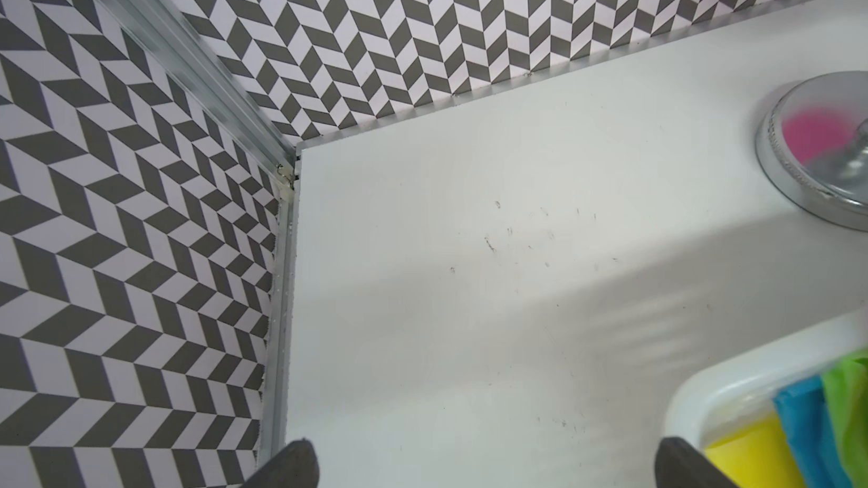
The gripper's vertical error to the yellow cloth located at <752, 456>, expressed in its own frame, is 13cm down.
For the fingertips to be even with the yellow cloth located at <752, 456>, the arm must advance 8cm.
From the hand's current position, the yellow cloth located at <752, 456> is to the right.
